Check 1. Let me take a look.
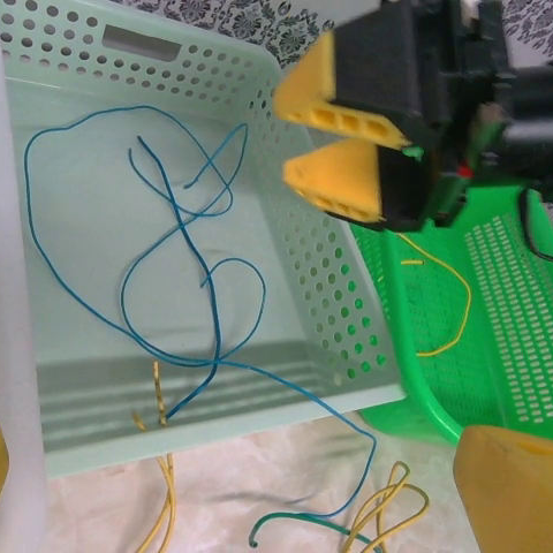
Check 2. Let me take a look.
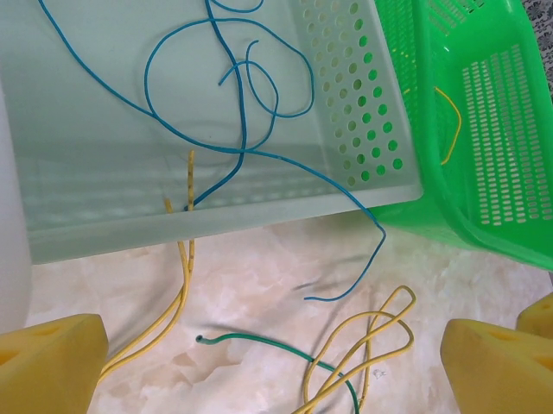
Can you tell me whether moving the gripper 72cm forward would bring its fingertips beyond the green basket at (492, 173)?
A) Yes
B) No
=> A
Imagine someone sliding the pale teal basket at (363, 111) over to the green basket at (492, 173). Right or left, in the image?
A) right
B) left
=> A
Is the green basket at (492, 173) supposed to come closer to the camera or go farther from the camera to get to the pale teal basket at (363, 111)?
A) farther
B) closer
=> B
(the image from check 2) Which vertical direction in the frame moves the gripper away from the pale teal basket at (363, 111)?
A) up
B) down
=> B
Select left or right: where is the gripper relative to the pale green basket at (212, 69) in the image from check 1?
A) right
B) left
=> A
